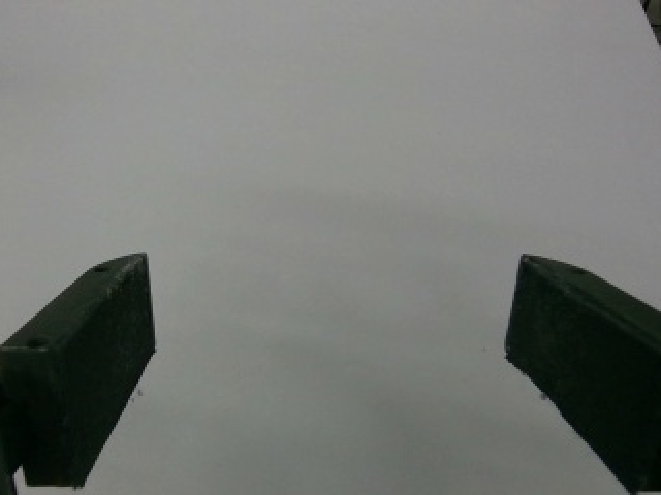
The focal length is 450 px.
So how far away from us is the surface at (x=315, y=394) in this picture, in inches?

5.1 inches

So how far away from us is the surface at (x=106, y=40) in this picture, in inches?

9.6 inches

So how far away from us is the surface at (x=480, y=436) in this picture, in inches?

5.0 inches

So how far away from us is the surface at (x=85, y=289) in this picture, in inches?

2.9 inches

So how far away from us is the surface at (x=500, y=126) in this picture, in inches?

8.4 inches

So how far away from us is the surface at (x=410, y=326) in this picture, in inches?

5.7 inches

